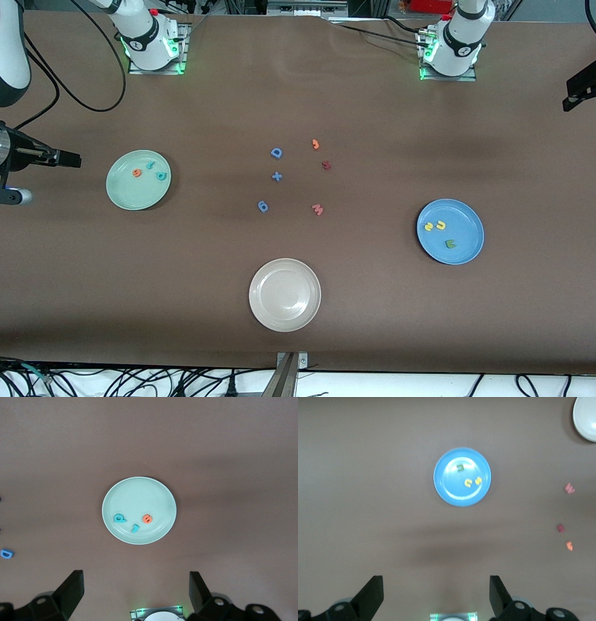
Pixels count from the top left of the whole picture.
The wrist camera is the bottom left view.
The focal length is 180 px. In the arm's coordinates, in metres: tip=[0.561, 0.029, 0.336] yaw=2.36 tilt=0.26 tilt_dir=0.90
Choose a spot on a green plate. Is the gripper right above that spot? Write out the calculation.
Green plate: at (139, 497)
Going straight down, the gripper lands at: (140, 485)
Gap right in the image ≈ -0.004 m
Gap up in the image ≈ -0.034 m
Image right, in the arm's axes = (cos(yaw), sin(yaw)) = (cos(2.36), sin(2.36)) = (-0.710, 0.704)
Image up, in the arm's axes = (-sin(yaw), cos(yaw)) = (-0.704, -0.710)
Move = gap right · image right + gap up · image up = -0.004 · (-0.710, 0.704) + (-0.034) · (-0.704, -0.710) = (0.027, 0.021) m
New position = tip + move = (0.561, 0.029) + (0.027, 0.021) = (0.588, 0.050) m
Distance to move = √(0.027² + 0.021²) = 0.034 m
Lined up (within 0.02 m)? 0.034 ≥ 0.02, so no
